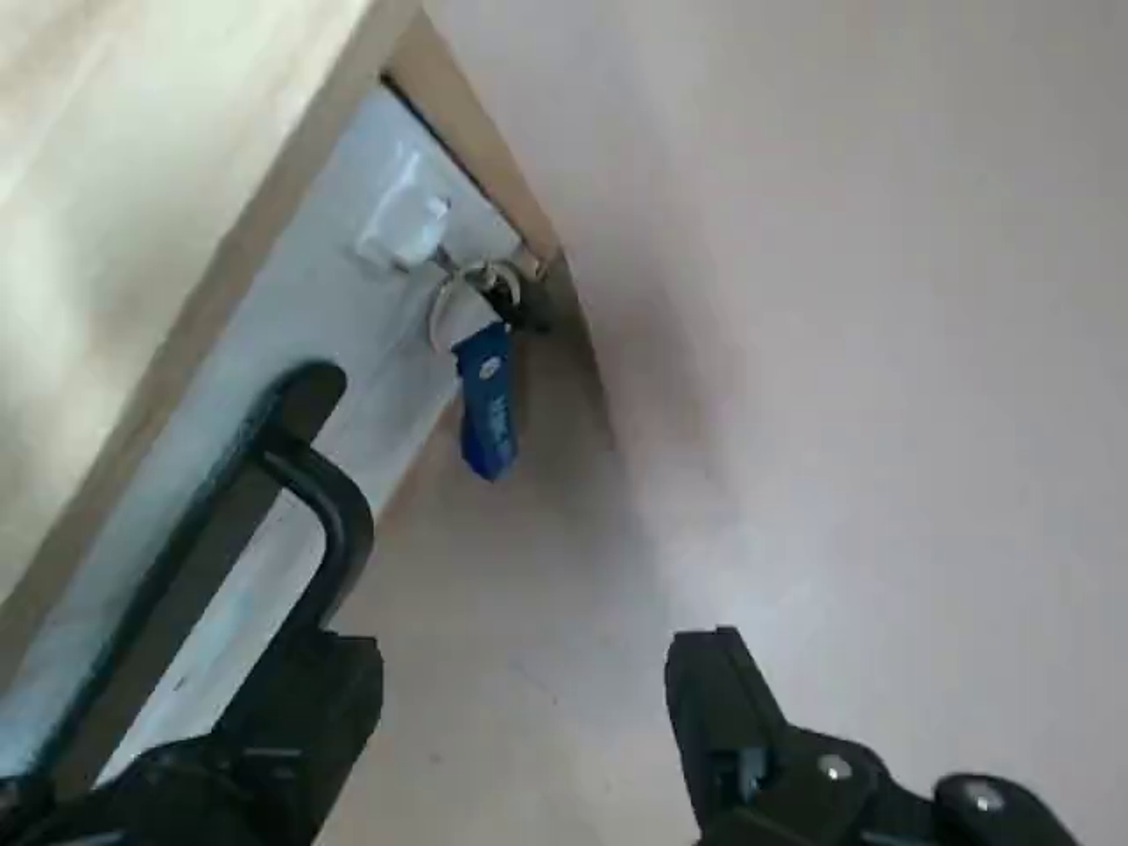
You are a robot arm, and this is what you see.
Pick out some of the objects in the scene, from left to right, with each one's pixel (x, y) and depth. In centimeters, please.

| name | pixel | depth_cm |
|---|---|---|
| wooden cabinet | [155, 155] | 10.3 |
| white wall hook | [409, 222] | 14.4 |

